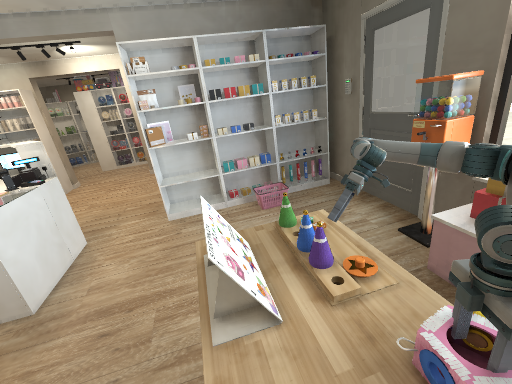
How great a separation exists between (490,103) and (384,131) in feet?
3.400

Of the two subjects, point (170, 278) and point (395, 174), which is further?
point (395, 174)

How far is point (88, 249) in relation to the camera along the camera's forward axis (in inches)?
109.86

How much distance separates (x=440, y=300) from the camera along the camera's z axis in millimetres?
655

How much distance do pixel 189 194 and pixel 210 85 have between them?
153.5 cm

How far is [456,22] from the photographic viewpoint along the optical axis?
1.773 meters

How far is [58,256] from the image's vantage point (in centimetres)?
235.6

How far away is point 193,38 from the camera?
2631 mm

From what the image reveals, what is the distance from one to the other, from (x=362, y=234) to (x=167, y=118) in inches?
106.83

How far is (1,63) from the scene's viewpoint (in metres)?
4.493

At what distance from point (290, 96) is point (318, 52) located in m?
0.644

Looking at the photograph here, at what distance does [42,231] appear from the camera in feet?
7.264

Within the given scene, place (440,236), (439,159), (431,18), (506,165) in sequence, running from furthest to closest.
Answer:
(431,18)
(440,236)
(439,159)
(506,165)

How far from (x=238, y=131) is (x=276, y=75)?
993 mm

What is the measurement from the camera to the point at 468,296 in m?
0.391

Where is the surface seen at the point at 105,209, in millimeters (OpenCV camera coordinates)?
(-2483, 289, 3971)

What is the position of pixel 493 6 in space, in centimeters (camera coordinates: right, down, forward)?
(153.4, -119.8, 155.4)

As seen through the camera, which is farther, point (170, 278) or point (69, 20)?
point (69, 20)

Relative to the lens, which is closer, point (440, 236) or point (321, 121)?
point (440, 236)

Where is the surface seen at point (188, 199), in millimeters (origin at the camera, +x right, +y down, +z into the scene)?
(-1000, 111, 3567)

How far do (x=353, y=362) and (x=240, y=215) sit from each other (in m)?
2.583

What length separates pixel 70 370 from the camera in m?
1.440

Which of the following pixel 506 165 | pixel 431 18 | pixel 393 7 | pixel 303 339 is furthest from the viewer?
pixel 393 7
